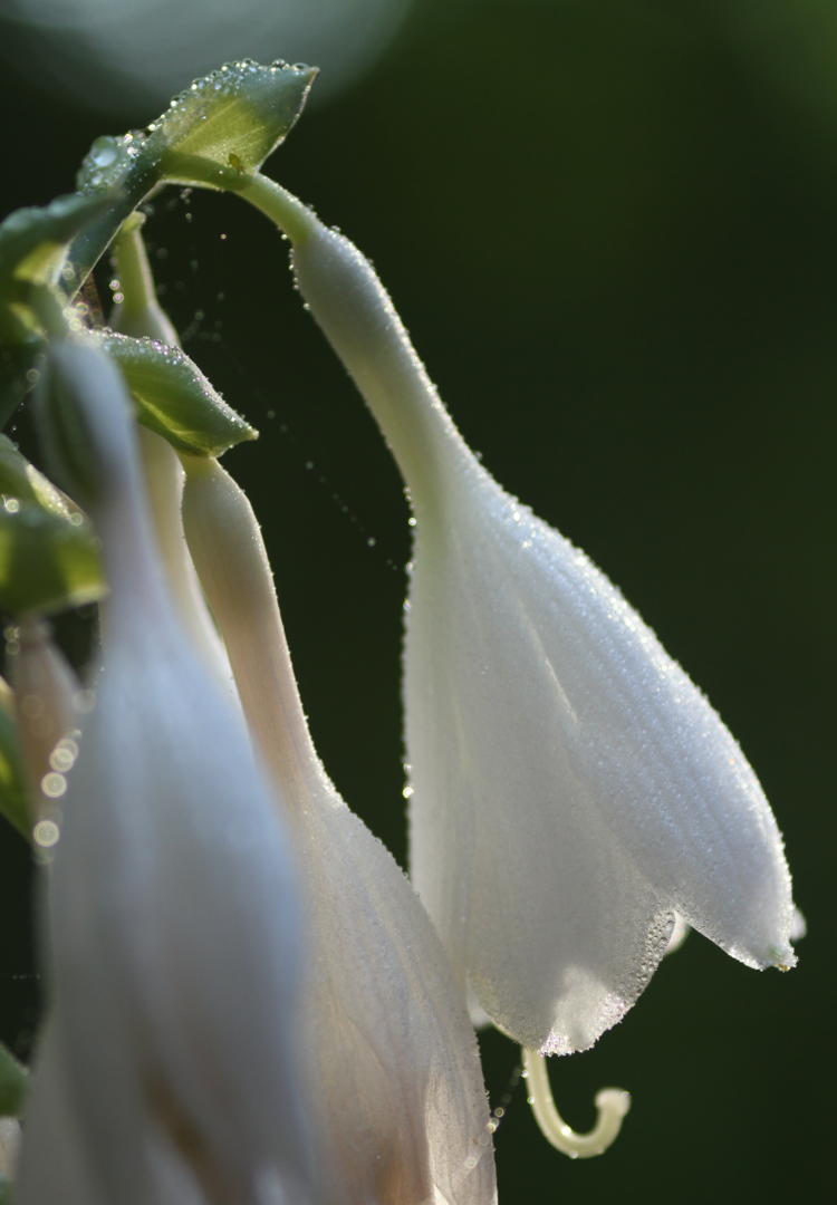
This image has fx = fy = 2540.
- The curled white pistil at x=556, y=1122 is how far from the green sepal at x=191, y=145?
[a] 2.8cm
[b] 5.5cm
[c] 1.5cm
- b
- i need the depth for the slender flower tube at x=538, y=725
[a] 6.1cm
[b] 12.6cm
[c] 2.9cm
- b
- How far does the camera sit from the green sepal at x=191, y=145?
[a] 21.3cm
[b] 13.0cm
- b
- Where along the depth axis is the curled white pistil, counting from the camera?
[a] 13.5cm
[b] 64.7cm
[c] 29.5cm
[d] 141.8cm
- a
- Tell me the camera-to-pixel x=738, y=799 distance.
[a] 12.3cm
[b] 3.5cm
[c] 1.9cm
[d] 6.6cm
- a
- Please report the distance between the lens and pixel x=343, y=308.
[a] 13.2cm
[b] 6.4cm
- a
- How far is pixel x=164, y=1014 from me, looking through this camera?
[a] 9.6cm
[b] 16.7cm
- a
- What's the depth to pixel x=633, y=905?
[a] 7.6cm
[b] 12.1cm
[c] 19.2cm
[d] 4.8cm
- b
